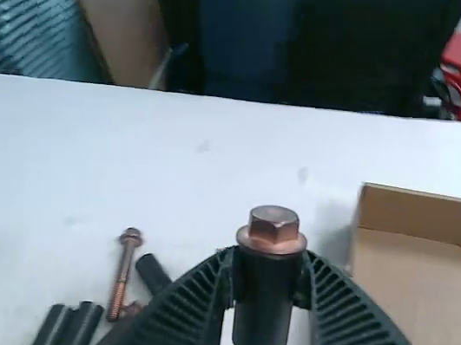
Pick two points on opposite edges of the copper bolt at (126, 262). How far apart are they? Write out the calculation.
Physical size: about 7.4 cm
Edge pixels: (117, 319), (132, 228)
Size in pixels = sqrt((132 - 117)^2 + (319 - 228)^2) = 92 px
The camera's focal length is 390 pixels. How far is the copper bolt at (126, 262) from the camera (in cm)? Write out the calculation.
Distance = focal length * physical size / size in pixels = 390 * 7.4 / 92 = 31.4 cm
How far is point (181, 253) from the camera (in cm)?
32.3
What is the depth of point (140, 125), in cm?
44.8
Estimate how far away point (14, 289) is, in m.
0.296
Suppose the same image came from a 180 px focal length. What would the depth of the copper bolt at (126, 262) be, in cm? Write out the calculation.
Distance = focal length * physical size / size in pixels = 180 * 7.4 / 92 = 14.5 cm
